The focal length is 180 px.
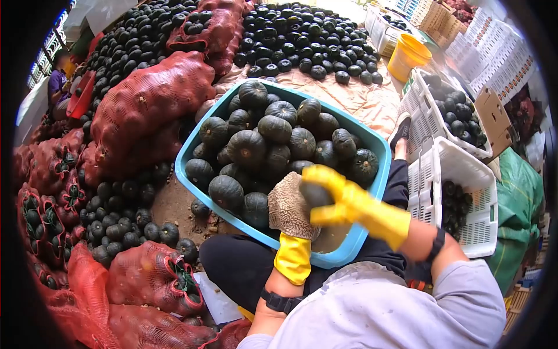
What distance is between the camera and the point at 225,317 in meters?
0.55

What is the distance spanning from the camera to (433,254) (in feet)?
0.76

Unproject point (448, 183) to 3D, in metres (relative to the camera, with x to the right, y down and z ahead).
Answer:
(0.910, 0.065, 0.681)

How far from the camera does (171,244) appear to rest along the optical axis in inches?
25.04

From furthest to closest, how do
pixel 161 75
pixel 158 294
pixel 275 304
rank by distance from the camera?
pixel 161 75, pixel 158 294, pixel 275 304

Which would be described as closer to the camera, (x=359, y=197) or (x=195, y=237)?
(x=359, y=197)

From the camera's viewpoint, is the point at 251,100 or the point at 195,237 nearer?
the point at 251,100

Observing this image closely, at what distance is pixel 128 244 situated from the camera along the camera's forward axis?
51.8 cm

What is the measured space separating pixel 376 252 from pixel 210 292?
670 millimetres

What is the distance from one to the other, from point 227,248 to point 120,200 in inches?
29.07

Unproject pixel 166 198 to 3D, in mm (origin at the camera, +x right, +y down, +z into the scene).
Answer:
(-596, 135, 754)

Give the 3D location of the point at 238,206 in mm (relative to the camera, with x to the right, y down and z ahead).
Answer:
(-120, 91, 443)

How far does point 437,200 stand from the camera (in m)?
0.43

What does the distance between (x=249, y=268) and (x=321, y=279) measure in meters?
0.17

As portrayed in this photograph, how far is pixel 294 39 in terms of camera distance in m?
0.96

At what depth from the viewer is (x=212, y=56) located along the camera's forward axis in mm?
880

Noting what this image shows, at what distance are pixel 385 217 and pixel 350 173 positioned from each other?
24.9 cm

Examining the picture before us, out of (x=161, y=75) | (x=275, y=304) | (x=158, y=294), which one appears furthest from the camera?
(x=161, y=75)

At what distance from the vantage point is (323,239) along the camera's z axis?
1.679 ft

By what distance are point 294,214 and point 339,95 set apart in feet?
2.72

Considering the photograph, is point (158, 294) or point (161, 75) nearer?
point (158, 294)

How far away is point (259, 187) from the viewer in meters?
0.55

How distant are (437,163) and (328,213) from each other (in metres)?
0.49
